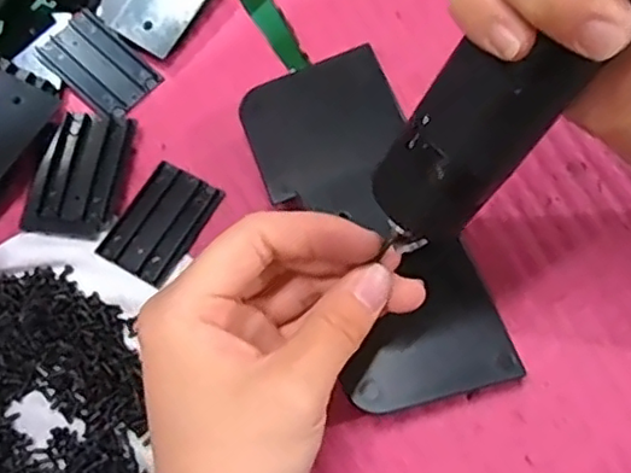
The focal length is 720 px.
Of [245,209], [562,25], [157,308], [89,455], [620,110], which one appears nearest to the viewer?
[562,25]

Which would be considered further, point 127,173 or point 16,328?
point 127,173

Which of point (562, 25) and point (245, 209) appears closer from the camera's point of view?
point (562, 25)

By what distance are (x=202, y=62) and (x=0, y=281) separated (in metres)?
0.14

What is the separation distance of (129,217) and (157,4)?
0.371 feet

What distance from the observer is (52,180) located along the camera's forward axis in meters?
0.33

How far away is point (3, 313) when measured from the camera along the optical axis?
0.31 m

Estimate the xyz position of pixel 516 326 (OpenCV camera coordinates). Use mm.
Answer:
(88, 39, 313)

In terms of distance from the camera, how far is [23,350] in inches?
12.13

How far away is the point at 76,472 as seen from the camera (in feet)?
0.95

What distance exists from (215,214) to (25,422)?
4.76 inches

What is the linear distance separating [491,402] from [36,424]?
19.1 cm

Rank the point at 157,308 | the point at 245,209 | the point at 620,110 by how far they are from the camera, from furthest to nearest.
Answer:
the point at 245,209
the point at 157,308
the point at 620,110

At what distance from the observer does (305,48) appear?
0.36 metres

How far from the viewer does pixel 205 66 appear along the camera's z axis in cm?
36.1

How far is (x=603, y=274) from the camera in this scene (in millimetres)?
315

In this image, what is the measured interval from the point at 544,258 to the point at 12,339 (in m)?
0.23

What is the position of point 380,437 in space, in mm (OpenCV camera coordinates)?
(27, 83, 298)

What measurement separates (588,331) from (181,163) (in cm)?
19.9

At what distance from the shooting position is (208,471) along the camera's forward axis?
0.22 m

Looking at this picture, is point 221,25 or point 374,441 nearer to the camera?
point 374,441

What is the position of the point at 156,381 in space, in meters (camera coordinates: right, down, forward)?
(-0.051, 0.047, 0.230)

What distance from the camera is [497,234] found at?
324 mm
